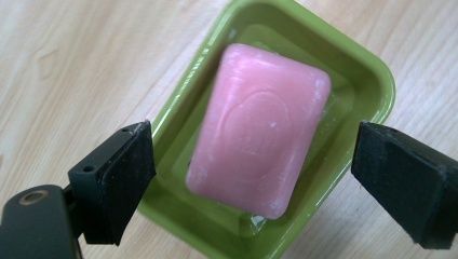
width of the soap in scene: 2.0 in
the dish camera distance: 4.4 in
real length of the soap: 2.9 in
